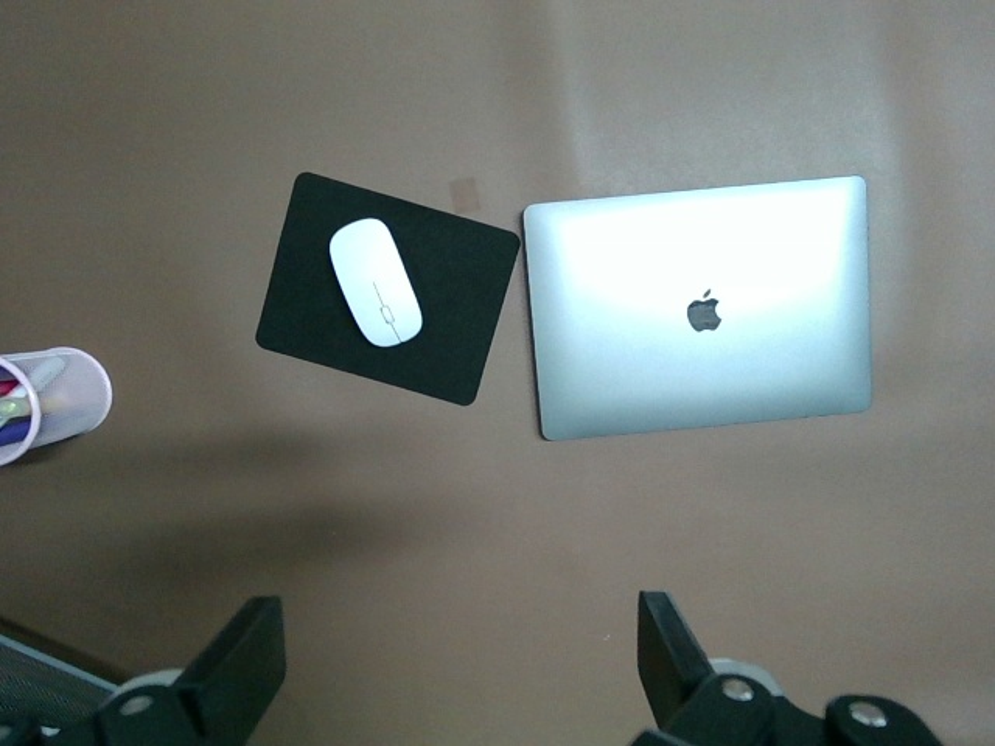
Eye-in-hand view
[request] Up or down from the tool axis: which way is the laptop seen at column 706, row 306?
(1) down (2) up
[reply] 2
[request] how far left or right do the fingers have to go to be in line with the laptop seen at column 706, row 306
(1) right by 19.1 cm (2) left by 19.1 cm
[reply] 1
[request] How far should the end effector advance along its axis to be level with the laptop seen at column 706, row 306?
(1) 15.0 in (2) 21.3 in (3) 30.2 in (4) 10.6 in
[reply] 1
